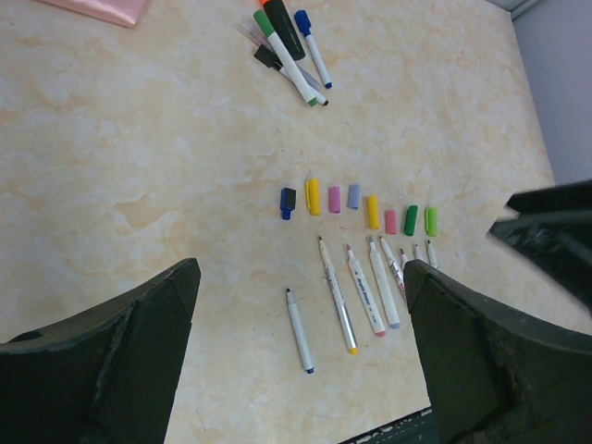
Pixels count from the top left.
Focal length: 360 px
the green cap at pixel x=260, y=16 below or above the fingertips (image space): above
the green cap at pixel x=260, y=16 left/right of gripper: left
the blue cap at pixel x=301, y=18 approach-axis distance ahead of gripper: 41.0cm
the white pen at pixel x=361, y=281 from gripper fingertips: 27.6cm
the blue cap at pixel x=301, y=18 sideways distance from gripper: left 0.5cm
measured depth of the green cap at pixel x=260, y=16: 40.9cm
